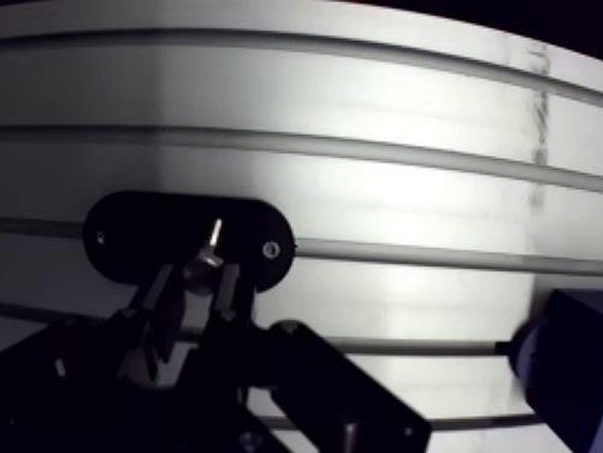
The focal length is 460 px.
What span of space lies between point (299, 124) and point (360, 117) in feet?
0.097

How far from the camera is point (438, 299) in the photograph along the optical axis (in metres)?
0.233

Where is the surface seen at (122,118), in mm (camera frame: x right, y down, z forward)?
(-87, -53, 210)

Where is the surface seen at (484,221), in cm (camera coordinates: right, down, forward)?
(9.5, -0.3, 22.7)

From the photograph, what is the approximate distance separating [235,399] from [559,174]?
0.220 metres

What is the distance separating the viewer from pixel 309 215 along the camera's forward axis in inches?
8.74

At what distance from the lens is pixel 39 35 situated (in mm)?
202

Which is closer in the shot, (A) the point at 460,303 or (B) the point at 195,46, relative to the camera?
(B) the point at 195,46

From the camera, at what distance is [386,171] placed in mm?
221

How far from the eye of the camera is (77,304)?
0.730 feet

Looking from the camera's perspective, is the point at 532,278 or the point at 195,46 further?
the point at 532,278

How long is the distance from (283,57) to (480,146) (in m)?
0.108

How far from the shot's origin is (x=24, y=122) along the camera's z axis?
207mm

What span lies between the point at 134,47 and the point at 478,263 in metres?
0.211

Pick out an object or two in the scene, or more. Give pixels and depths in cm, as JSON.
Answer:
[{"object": "small shiny bolt", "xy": [205, 265], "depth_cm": 17.7}]

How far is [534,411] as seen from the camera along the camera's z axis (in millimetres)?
234

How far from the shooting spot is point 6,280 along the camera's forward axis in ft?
0.717
